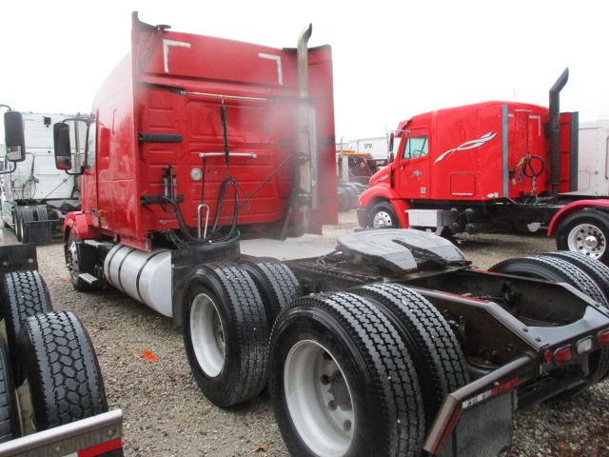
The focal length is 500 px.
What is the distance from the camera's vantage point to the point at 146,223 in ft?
16.6

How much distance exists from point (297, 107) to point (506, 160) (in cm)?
545

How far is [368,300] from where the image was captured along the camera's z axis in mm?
2527

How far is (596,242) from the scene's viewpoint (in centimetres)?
866

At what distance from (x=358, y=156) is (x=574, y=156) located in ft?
44.2

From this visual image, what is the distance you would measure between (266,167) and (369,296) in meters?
3.42

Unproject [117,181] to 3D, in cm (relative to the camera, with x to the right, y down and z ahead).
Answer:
(-207, -52, 552)

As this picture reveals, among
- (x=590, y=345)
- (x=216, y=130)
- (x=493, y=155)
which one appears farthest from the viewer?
(x=493, y=155)

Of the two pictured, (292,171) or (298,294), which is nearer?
(298,294)

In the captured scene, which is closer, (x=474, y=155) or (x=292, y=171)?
(x=292, y=171)

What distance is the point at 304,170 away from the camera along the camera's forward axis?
5.80 m

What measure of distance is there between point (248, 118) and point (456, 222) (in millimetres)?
6339

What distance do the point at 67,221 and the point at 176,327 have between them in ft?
11.4

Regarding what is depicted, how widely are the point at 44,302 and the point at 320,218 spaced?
3.57 meters

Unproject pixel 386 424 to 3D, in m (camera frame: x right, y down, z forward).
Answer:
(0.34, 0.80, 2.04)

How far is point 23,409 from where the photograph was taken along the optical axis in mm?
2896

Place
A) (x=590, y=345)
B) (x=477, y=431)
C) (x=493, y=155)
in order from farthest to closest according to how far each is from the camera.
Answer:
(x=493, y=155) → (x=590, y=345) → (x=477, y=431)

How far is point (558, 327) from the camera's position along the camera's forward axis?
246 cm

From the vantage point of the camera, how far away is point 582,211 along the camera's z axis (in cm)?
872

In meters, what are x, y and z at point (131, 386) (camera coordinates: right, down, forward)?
(-1.33, 1.22, 3.84)

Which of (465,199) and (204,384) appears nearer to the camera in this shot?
(204,384)

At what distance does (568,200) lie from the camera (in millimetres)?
11008

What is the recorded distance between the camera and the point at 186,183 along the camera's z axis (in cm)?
526
